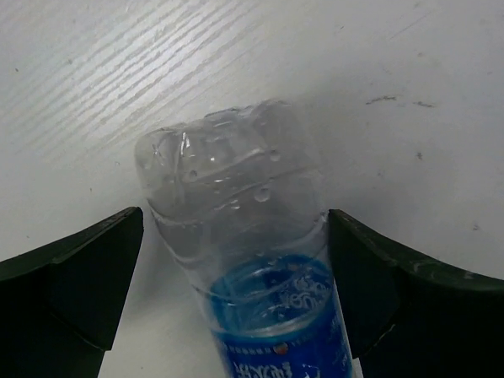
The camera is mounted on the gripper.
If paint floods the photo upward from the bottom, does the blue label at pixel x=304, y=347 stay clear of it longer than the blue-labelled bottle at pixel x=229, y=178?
no
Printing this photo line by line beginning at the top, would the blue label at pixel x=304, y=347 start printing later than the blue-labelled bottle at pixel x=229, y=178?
yes
